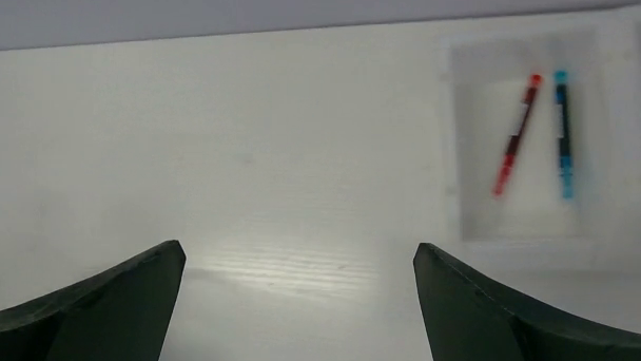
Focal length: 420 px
Could you work out how far sideways the hand has to go to line up with the red pen near (x=515, y=138) (cm)? Round it.
right: 18 cm
Report the distance the red pen near (x=515, y=138) lies ahead of the fingertips along the gripper's heading. Report lengths in cm. Round it.
approximately 19 cm
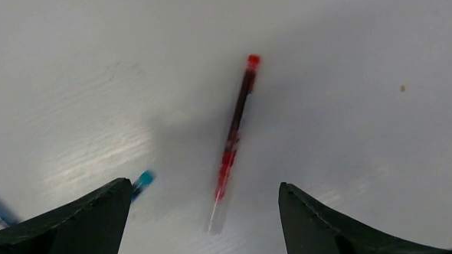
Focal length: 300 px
Could you work out how far sideways the hand has to go to line up with the thin red pen near (x=234, y=132) (cm)? Round it.
right: 2 cm
Report the distance the thin red pen near (x=234, y=132) lies ahead of the fingertips along the gripper's heading. Report lengths in cm. Round it.
approximately 8 cm
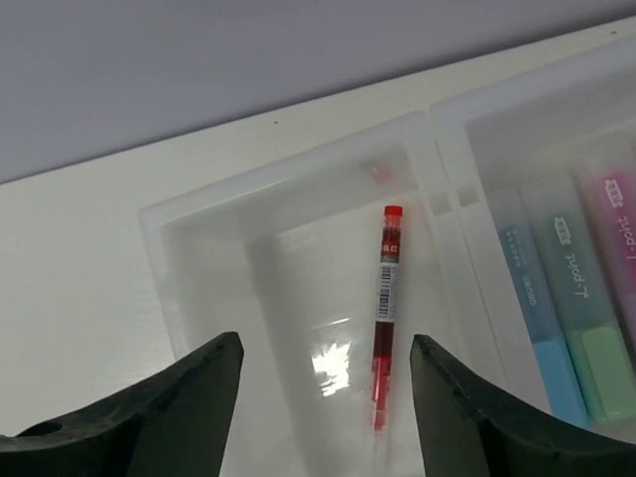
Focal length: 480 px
Could you work out how far sideways the hand has to go to line up with the red pen near (x=385, y=314) (cm)? Round it.
right: 3 cm
Report the distance the white tray near (x=283, y=166) lies ahead of the fingertips along the gripper's heading. Report lengths in cm. Round it.
approximately 7 cm
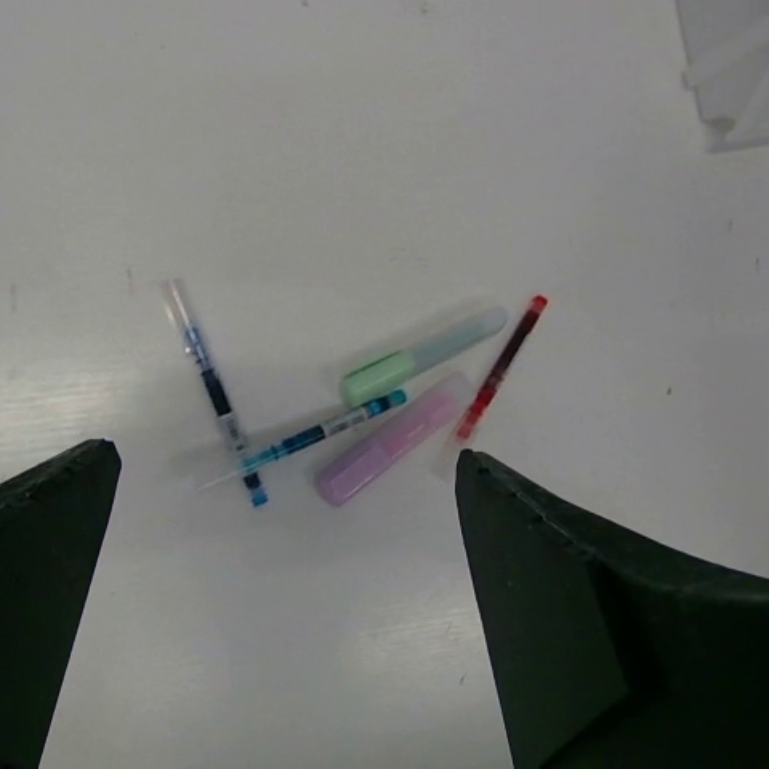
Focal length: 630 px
Could you work out how far sideways the hand has to go to line up with the red pen (cm)? Round it.
right: 13 cm
Report the distance the green highlighter near (x=417, y=356) lies ahead of the fingertips along the gripper's heading. Report lengths in cm. Round it.
approximately 19 cm
